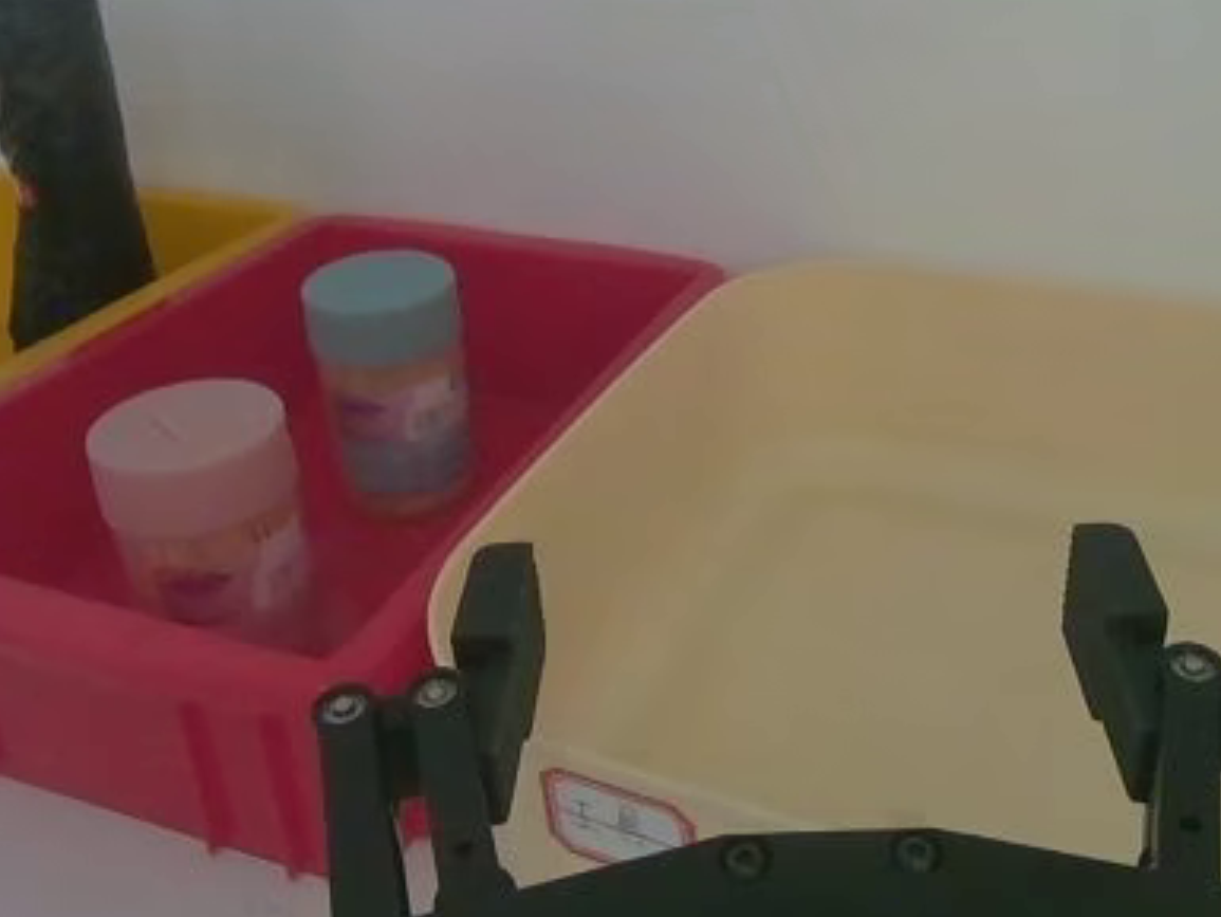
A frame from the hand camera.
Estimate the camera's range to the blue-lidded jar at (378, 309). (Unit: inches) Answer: 15.2
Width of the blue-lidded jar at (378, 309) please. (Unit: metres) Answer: 0.044
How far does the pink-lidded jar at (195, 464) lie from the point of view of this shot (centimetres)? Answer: 30.6
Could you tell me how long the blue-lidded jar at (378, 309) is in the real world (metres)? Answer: 0.086
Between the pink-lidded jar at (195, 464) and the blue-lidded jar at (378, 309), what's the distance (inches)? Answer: 3.6
